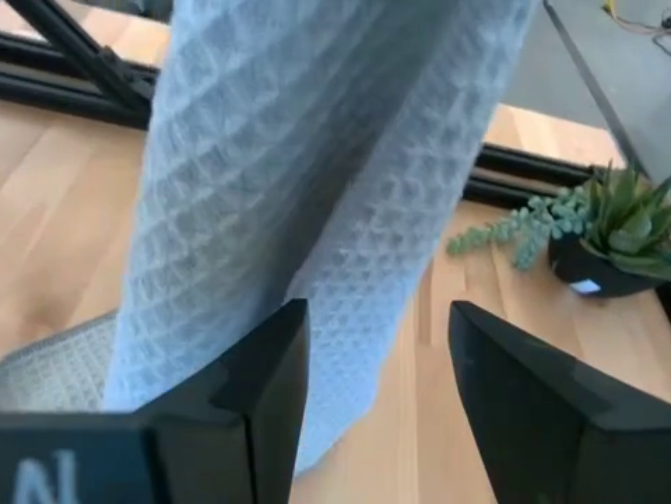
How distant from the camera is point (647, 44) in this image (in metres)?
3.055

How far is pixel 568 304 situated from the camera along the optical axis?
390 millimetres

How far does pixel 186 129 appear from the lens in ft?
0.285

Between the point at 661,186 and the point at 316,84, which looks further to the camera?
the point at 661,186

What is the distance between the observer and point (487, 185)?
17.19 inches

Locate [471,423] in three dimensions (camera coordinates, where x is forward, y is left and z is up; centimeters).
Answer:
(9.2, -2.8, -3.5)

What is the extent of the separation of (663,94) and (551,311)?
9.602 feet

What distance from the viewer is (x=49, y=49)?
15.86 inches

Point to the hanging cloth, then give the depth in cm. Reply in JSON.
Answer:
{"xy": [299, 167], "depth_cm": 9.5}

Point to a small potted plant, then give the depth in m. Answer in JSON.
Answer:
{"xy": [608, 230], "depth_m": 0.346}

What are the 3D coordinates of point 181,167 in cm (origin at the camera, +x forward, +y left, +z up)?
(9.1, 3.1, 1.7)

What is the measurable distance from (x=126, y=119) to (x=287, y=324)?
0.373 m

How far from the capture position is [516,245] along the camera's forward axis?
16.21 inches

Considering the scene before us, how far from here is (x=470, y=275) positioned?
387mm

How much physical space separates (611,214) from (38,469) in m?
0.388

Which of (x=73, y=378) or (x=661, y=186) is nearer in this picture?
(x=73, y=378)

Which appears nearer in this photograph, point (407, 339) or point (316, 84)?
point (316, 84)

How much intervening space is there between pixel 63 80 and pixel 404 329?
0.361 metres

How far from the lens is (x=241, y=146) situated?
88 mm
